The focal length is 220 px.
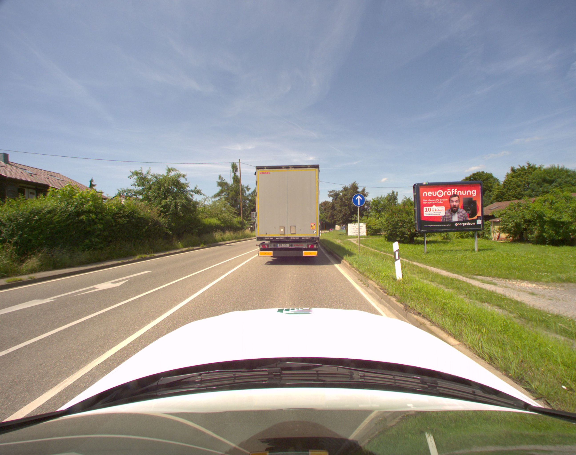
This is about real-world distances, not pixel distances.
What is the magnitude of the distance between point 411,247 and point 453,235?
1270 cm

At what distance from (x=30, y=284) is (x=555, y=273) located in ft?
54.8

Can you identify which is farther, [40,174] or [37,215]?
[40,174]

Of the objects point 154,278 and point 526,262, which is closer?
point 154,278

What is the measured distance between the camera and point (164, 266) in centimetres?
892

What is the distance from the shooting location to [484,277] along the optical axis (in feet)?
24.8

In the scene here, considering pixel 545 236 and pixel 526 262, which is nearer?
pixel 526 262

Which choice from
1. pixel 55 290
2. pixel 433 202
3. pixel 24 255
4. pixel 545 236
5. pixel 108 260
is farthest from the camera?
pixel 545 236

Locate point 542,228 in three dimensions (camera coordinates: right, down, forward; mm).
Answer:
(15944, 146, 13702)

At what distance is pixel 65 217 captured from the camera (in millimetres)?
8475

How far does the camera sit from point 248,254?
1233 cm

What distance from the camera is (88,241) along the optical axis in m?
9.51

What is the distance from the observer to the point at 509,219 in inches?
602

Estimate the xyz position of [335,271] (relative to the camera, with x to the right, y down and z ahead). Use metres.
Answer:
(1.54, 1.56, 7.55)

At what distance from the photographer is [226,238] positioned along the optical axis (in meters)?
23.7

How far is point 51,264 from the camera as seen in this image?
791cm

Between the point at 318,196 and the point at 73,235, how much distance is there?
10.6 meters

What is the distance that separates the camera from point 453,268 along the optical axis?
28.5 feet

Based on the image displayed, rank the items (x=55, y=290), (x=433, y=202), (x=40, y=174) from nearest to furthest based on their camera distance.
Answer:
(x=55, y=290)
(x=433, y=202)
(x=40, y=174)

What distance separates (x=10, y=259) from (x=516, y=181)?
190ft

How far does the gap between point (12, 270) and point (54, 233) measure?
1898mm

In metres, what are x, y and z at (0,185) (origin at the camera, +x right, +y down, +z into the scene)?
(-28.46, -3.89, 21.02)

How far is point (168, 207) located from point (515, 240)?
27303 millimetres
